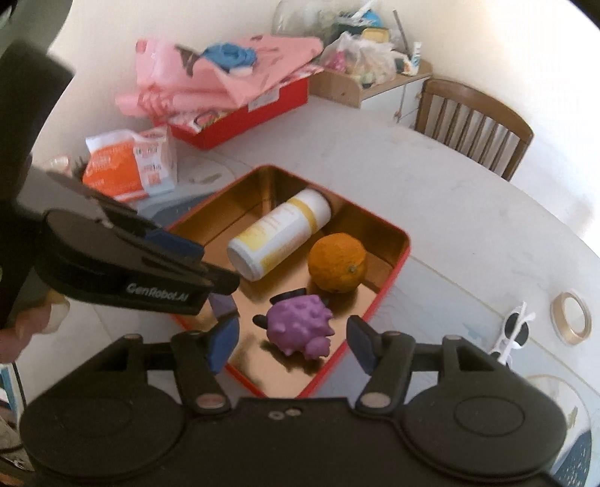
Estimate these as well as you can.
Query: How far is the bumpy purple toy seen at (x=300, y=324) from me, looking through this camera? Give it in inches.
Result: approximately 7.7 inches
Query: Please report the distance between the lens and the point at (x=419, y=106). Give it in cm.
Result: approximately 88.1 centimetres
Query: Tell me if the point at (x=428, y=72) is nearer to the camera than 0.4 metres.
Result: no
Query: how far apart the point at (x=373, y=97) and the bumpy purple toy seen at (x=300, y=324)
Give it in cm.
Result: approximately 61.4 centimetres
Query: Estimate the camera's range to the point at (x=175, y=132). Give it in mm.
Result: approximately 450 millimetres
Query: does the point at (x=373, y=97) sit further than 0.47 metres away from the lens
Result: yes
